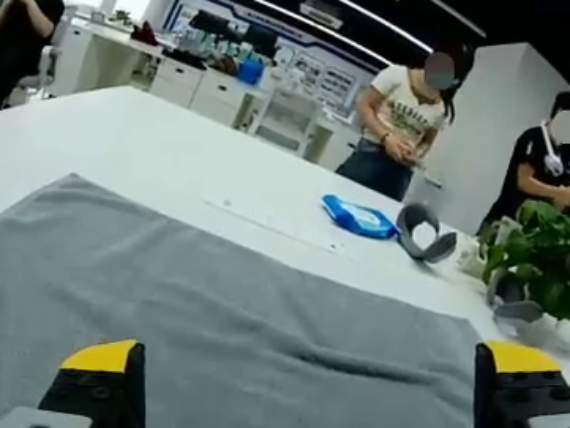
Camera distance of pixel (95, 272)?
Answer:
288 millimetres
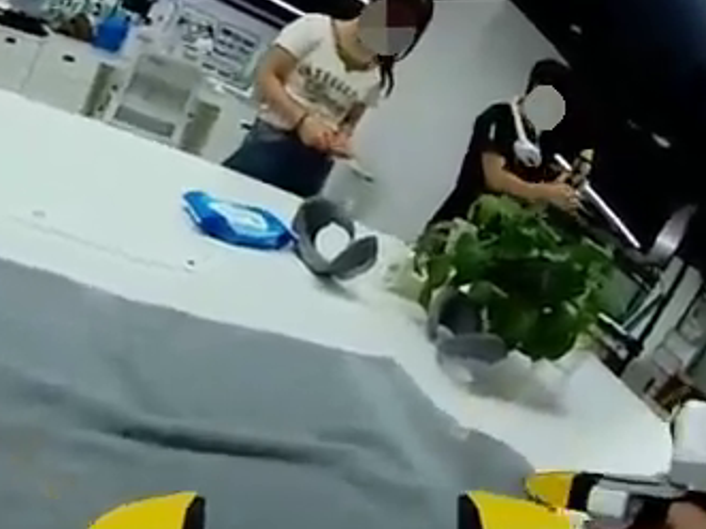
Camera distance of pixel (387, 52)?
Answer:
1298 millimetres
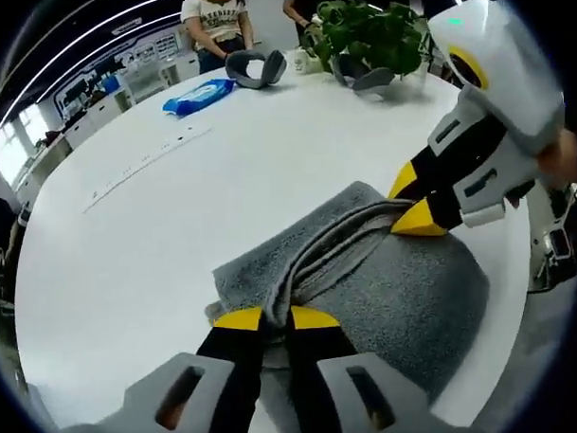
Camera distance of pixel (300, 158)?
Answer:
245 millimetres
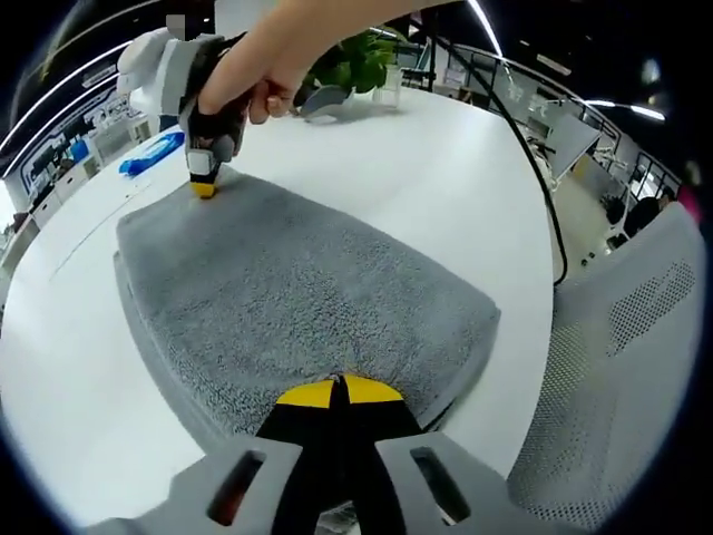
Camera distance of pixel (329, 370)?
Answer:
113 millimetres
